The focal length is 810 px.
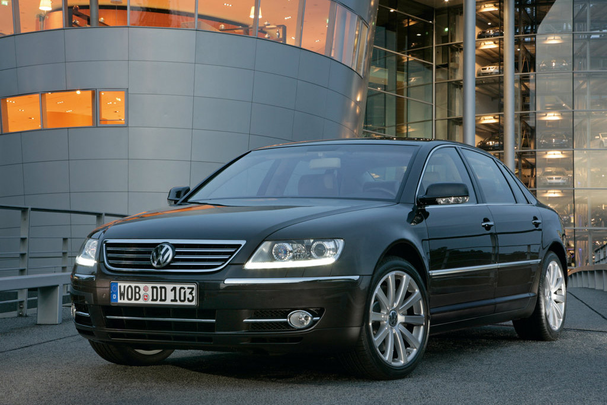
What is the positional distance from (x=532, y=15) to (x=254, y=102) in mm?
21305

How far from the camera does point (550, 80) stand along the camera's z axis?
124ft

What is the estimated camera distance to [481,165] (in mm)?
6566

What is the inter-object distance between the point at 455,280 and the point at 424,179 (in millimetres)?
722

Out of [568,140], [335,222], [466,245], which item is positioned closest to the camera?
[335,222]

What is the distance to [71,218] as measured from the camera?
70.3 feet

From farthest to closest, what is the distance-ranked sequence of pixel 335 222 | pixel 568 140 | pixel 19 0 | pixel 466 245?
pixel 568 140 → pixel 19 0 → pixel 466 245 → pixel 335 222

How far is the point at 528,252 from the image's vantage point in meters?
6.57

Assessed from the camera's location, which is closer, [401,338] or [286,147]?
[401,338]

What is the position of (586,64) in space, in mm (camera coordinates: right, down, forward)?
(13070, -6377, 37406)

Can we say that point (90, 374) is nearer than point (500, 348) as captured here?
Yes

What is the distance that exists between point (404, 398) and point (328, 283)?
0.72 meters

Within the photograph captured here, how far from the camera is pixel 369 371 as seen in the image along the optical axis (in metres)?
4.64

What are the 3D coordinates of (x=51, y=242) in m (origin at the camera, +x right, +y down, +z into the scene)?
(-6.75, 1.06, 21.69)

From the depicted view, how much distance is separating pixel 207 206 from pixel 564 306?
3628mm

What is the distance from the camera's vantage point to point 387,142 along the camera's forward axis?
6.02 meters

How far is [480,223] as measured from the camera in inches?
231

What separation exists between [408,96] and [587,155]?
29.3ft

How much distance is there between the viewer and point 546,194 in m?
37.2

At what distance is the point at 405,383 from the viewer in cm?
469

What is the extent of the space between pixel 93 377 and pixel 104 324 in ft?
1.63

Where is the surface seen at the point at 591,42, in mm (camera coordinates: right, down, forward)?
(13349, -7381, 37500)

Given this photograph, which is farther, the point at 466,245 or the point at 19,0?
the point at 19,0
